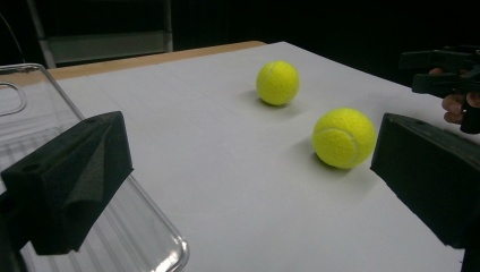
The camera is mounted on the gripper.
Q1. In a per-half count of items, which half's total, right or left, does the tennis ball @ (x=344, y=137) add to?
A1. Right

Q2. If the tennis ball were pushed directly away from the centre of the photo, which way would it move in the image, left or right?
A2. Right

